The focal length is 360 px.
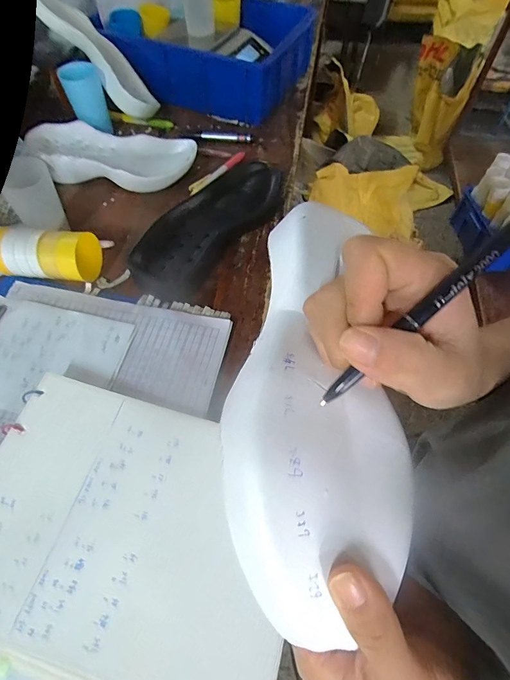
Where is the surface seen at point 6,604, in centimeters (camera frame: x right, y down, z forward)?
(-19.6, 20.9, 28.4)

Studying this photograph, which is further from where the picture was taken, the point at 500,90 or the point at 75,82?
the point at 500,90

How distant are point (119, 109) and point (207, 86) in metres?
0.162

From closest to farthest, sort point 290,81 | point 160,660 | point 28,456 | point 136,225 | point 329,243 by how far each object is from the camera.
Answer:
point 329,243 → point 160,660 → point 28,456 → point 136,225 → point 290,81

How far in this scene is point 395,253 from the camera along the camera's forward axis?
149 millimetres

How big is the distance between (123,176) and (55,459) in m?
0.432

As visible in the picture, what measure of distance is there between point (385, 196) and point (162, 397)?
44.77 inches

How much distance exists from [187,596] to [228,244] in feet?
1.355

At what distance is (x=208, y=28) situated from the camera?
67.2cm

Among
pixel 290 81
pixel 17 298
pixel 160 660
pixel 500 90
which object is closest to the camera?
pixel 160 660

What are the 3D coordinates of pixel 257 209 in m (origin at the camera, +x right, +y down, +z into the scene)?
(0.003, -0.200, 0.554)

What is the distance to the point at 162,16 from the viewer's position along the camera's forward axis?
0.728 meters

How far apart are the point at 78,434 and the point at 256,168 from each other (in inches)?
17.78

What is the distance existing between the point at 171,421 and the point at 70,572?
146mm

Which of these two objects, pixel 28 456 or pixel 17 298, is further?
pixel 17 298

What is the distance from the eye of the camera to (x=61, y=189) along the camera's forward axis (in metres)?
0.568

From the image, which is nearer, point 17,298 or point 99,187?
point 17,298

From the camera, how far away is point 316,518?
15.9 cm

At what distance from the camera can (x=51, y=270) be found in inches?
17.81

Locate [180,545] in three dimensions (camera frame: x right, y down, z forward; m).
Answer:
(-0.065, 0.179, 0.313)

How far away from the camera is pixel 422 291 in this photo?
155mm

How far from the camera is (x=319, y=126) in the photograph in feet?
5.680

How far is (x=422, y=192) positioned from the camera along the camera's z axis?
1.834 m
